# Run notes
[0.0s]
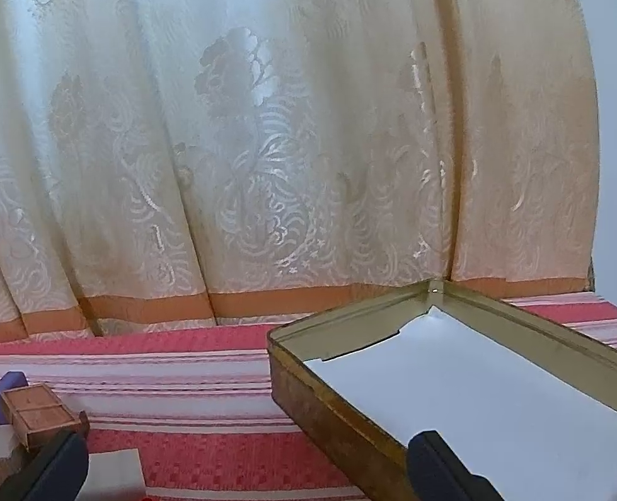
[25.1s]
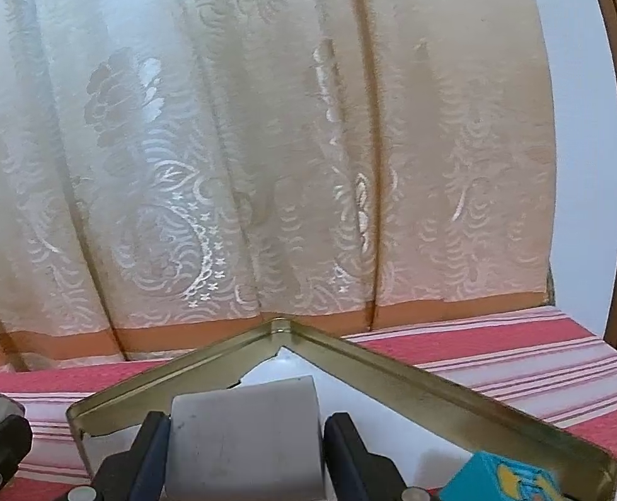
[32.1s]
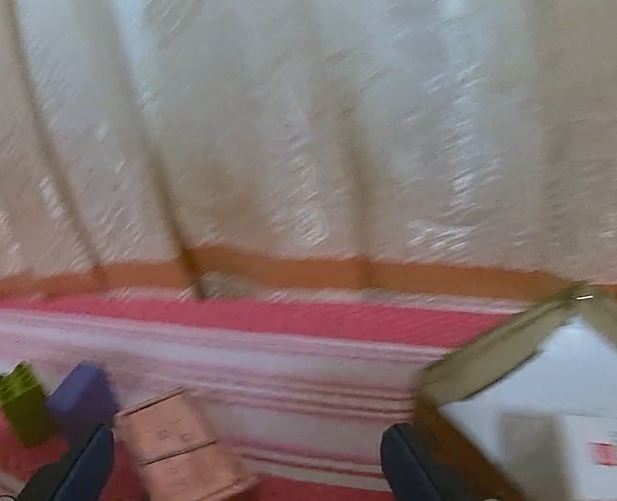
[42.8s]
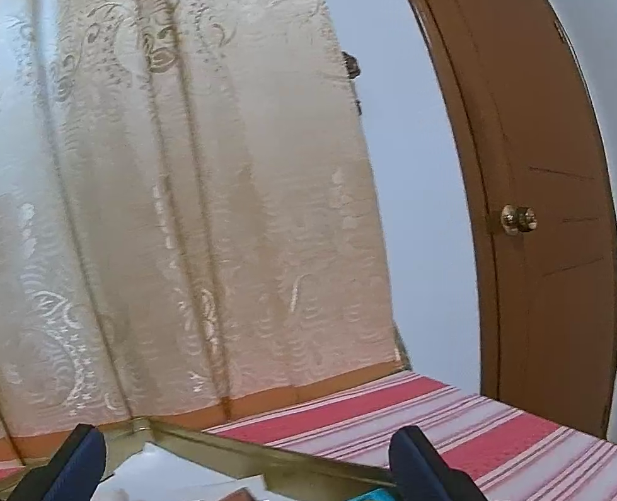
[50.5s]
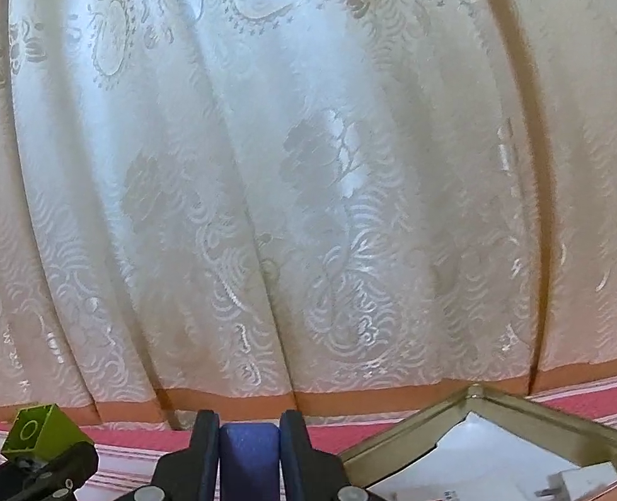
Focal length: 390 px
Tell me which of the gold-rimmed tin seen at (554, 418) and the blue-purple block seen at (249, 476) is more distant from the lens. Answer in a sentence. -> The gold-rimmed tin is the farther one.
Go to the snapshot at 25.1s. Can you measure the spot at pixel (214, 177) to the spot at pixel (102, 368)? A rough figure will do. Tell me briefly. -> Around 229 millimetres, point to point.
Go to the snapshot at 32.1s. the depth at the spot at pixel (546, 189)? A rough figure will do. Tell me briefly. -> About 265 millimetres.
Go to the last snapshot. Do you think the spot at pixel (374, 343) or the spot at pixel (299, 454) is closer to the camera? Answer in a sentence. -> The spot at pixel (299, 454) is the nearer one.
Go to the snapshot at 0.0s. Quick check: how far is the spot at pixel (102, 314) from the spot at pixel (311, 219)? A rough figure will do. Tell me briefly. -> approx 276 millimetres
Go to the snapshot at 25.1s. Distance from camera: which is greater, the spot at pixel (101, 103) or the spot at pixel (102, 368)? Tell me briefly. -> Probably the spot at pixel (102, 368).
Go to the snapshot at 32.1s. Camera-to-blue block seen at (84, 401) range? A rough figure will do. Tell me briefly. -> Somewhere near 173 millimetres.
